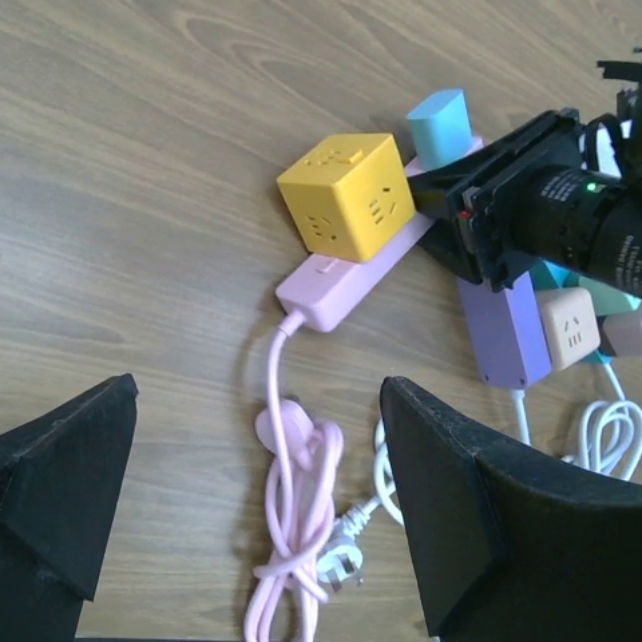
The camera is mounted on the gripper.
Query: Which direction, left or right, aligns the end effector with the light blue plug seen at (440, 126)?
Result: From what I can see, right.
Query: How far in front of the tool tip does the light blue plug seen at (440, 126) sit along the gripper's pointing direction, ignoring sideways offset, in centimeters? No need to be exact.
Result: About 25cm.
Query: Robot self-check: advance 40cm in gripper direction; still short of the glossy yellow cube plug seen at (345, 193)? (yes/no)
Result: no
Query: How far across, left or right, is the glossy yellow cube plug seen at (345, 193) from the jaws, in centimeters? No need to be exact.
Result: That's 5cm right.
